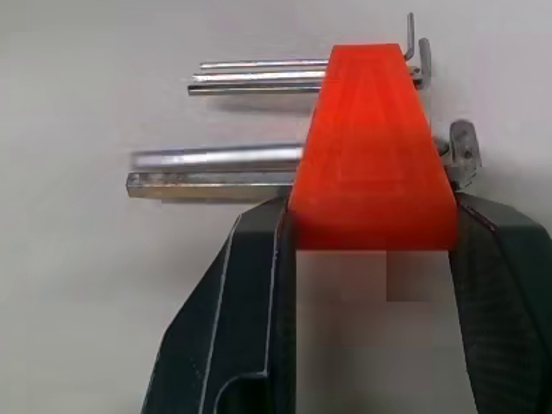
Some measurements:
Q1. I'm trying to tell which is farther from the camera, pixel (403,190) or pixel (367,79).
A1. pixel (367,79)

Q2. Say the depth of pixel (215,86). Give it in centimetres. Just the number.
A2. 12.1

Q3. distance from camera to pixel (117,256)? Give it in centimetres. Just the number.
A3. 10.5

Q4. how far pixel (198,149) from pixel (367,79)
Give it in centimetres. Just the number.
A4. 3.8

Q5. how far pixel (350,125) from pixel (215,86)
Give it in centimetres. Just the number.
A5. 3.5

